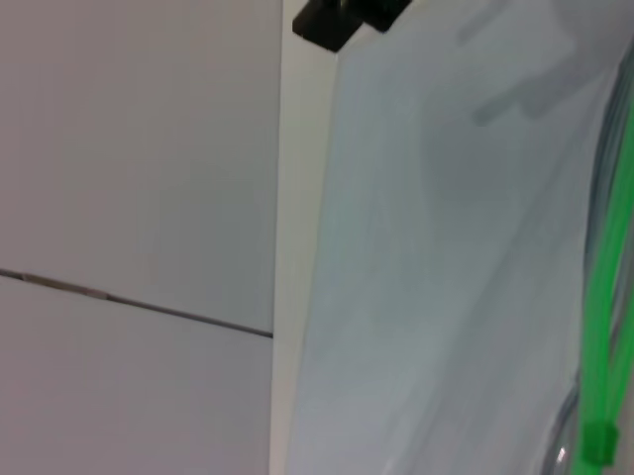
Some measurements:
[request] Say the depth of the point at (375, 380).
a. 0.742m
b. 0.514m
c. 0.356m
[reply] c
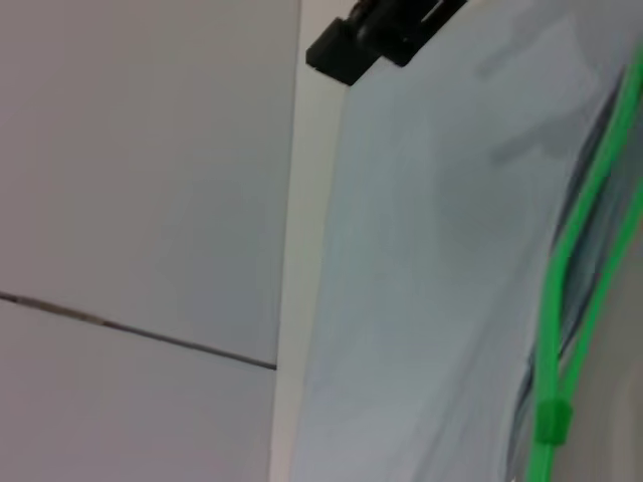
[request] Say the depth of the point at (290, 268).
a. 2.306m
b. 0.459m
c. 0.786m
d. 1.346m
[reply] b
